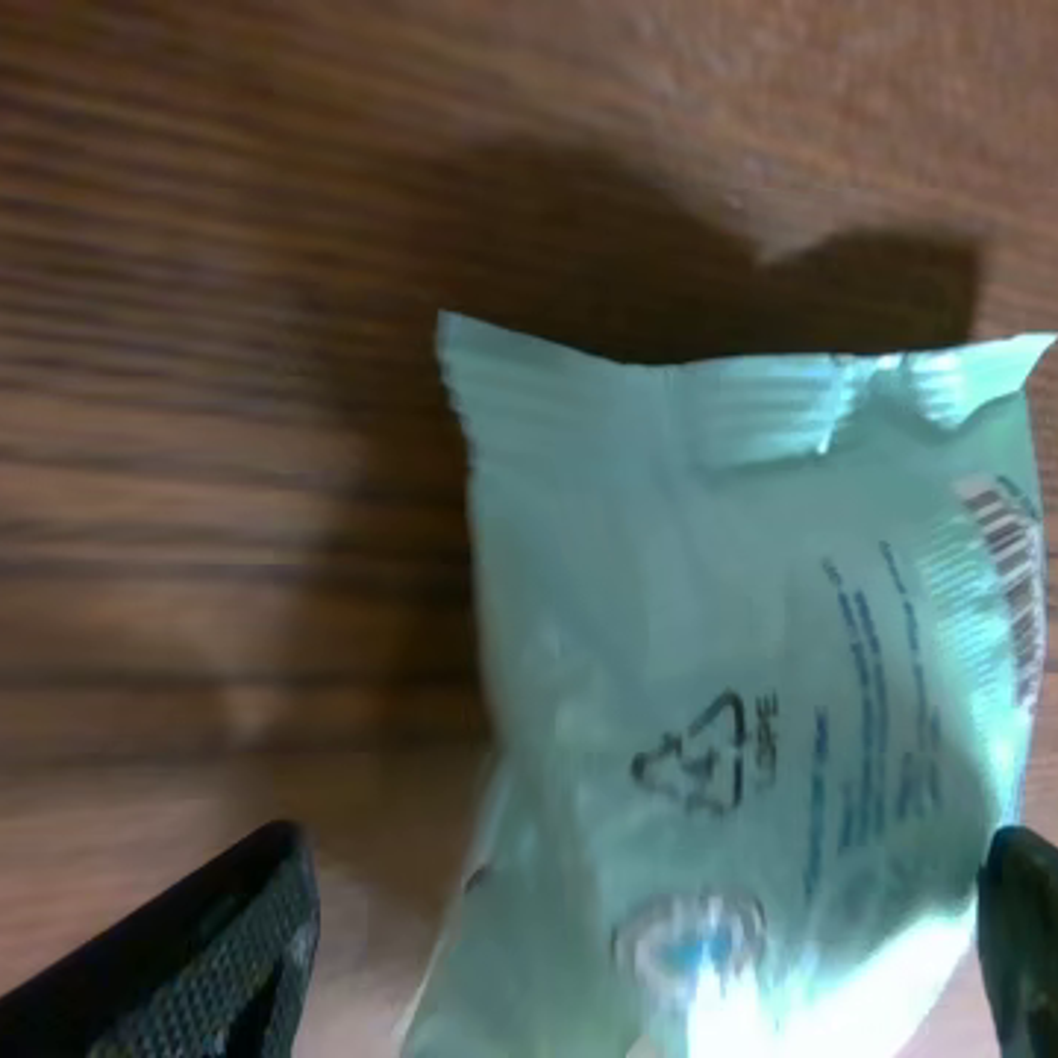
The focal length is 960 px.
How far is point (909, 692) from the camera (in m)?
0.093
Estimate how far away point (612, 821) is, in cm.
8.5
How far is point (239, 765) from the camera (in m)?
0.102
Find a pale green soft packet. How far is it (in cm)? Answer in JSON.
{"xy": [756, 515], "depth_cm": 9.7}
